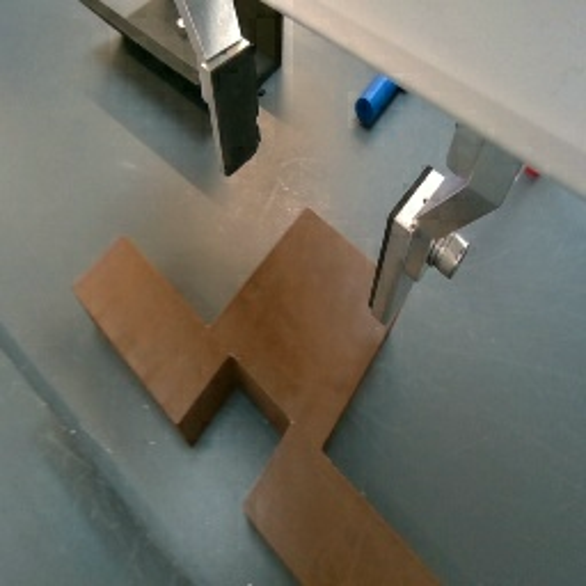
Query: Between point (509, 442) and point (307, 97), how much farther out is the latter in centimetres?
Result: 9.4 centimetres.
Query: Does point (303, 156) lie beyond 60 centimetres of the camera?
Result: No.
Query: What's the camera depth reading for point (374, 179) in centimetres?
Result: 23.4 centimetres.
Query: Seen from the camera, which is farther off, point (566, 424) or point (188, 145)?
Result: Point (188, 145).
